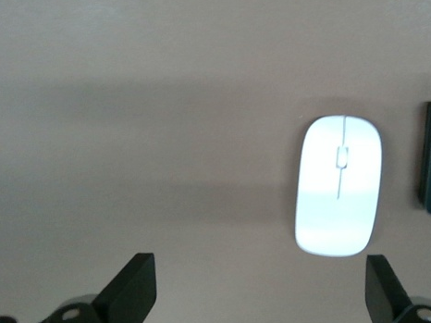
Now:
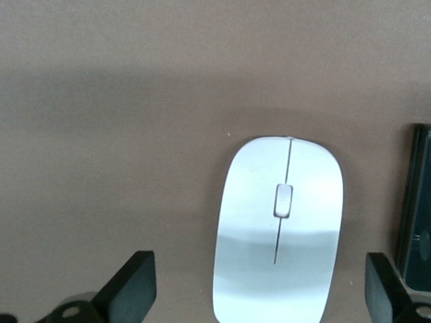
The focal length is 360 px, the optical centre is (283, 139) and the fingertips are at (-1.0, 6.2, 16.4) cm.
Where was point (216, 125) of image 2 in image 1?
[290, 111]
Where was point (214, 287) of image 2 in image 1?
[296, 223]
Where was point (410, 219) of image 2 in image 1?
[427, 167]
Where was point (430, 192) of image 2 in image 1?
out of view
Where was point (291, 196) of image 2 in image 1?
[347, 154]
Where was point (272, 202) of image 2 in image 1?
[334, 159]
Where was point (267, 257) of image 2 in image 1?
[332, 196]
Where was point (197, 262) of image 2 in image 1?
[281, 209]
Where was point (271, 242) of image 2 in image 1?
[335, 186]
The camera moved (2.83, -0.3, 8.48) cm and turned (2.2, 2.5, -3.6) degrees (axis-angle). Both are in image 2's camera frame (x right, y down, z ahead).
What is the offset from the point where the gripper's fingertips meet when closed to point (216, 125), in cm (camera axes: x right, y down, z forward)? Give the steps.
Match in image 1: (290, 111)
Lens distortion: small
With the camera's turn undone = (290, 111) rotated by (-2.2, -2.5, 3.6) degrees = (276, 125)
Shift in x = 276 - 216 = 60 px
Pixels from centre = 276 - 283 = -7 px
Depth = (focal length * move right - pixels from centre * move ahead) / shift = (360 * 2.83 - (-7) * 8.48) / 60 = (1018.8 - (-59.36)) / 60 = 1078.16 / 60 = 18.0 cm
Right of the camera = (x - centre x) * depth / focal length = (216 - 283) * 18.0 / 360 = -3.4 cm
Down from the camera = (y - centre y) * depth / focal length = (125 - 139) * 18.0 / 360 = -0.7 cm
Offset = (right, down, depth) - fingertips = (-3.4, -0.7, 18.0) - (-1.0, 6.2, 16.4) = (-2.4, -6.9, 1.6) cm
Between the fingers? no
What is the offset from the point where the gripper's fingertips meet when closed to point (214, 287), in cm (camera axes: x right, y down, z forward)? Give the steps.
Match in image 1: (296, 223)
Lens distortion: small
With the camera's turn undone = (296, 223) rotated by (-2.2, -2.5, 3.6) degrees = (275, 238)
Shift in x = 275 - 214 = 61 px
Pixels from centre = 275 - 283 = -8 px
Depth = (focal length * move right - pixels from centre * move ahead) / shift = (360 * 2.83 - (-8) * 8.48) / 61 = (1018.8 - (-67.84)) / 61 = 1086.64 / 61 = 17.8 cm
Right of the camera = (x - centre x) * depth / focal length = (214 - 283) * 17.8 / 360 = -3.4 cm
Down from the camera = (y - centre y) * depth / focal length = (287 - 139) * 17.8 / 360 = 7.3 cm
Offset = (right, down, depth) - fingertips = (-3.4, 7.3, 17.8) - (-1.0, 6.2, 16.4) = (-2.4, 1.1, 1.4) cm
Between the fingers? maybe
